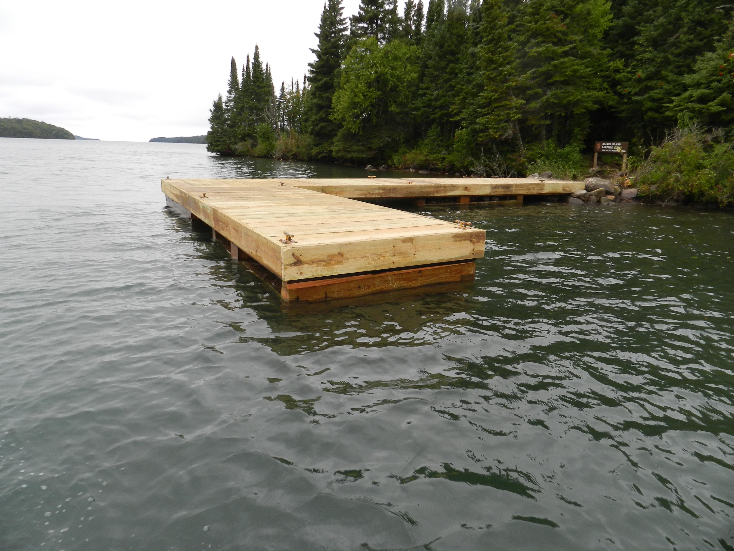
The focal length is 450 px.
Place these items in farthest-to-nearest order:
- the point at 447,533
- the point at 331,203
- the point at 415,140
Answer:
1. the point at 415,140
2. the point at 331,203
3. the point at 447,533

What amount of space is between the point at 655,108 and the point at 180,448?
27.1 meters

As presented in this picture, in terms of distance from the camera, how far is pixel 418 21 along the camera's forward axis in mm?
47625

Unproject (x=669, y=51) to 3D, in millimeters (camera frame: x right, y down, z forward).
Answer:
(14401, -10671, 21203)

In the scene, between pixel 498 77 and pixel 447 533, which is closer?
pixel 447 533

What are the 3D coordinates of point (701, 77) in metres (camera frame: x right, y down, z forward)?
(13.19, -7.80, 17.53)

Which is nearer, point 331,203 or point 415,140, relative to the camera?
point 331,203

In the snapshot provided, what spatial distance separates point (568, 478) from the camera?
2.74m

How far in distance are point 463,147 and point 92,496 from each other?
29900 millimetres

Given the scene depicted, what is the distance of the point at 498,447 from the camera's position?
9.85ft

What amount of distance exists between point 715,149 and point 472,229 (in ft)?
45.2

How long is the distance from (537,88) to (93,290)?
24.0m

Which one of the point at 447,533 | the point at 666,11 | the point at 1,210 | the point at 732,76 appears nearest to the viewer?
the point at 447,533

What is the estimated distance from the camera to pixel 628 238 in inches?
389

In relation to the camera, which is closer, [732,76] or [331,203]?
[331,203]

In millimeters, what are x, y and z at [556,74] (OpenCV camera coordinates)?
(9725, -10329, 22906)

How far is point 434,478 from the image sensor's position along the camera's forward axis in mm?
2701

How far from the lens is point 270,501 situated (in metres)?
2.50

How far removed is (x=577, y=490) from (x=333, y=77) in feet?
162

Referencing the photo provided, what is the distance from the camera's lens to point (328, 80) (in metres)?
46.2

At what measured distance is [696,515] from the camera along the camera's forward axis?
97.8 inches

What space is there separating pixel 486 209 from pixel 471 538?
1274cm

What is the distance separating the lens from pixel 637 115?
24844mm
